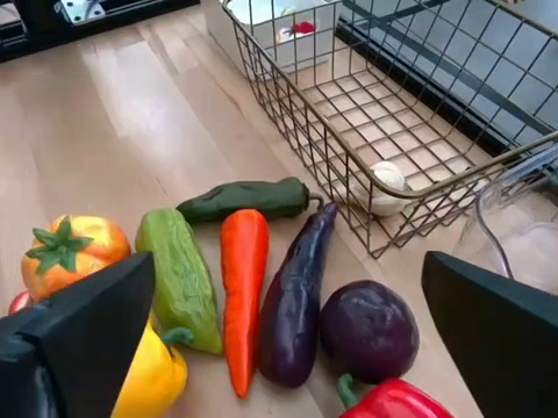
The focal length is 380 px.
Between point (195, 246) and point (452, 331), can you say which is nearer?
point (452, 331)

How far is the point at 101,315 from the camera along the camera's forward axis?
7.6 centimetres

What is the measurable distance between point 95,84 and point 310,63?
289mm

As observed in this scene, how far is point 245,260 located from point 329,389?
11.2 centimetres

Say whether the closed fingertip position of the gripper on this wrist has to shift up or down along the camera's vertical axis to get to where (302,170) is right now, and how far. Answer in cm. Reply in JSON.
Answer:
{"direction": "up", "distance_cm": 6.0}

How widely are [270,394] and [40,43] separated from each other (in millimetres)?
584

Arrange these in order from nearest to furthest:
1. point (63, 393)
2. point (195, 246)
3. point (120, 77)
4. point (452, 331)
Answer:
point (63, 393) → point (452, 331) → point (195, 246) → point (120, 77)

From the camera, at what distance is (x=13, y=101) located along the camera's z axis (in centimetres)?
47.5

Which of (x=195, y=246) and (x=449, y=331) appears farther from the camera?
(x=195, y=246)

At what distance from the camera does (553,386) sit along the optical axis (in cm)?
7.0

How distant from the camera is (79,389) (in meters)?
0.069

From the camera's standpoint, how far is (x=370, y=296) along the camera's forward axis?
0.867ft

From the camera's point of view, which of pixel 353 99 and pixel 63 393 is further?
pixel 353 99

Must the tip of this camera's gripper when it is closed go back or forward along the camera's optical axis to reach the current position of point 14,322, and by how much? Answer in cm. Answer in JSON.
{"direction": "back", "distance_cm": 4.7}

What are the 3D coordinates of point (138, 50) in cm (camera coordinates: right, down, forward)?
(-20.6, -23.3, 54.1)

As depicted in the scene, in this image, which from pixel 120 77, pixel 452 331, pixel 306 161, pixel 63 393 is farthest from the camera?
pixel 120 77

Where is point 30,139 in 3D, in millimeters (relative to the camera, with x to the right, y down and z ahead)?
(-296, -82, 431)

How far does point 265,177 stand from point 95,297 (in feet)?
1.074

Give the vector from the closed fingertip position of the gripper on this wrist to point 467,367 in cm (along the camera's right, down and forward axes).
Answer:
(4.2, 2.0, -1.6)

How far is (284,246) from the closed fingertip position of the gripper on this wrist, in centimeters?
23.3

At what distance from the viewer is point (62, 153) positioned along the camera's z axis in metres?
0.416

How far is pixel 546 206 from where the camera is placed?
0.369 meters

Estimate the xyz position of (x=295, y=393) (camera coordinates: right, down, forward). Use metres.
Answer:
(0.012, 0.132, 0.271)

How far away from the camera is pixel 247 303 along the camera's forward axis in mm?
285

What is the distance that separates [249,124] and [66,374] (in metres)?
0.398

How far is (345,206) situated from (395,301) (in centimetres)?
12.5

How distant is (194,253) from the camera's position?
29.5 centimetres
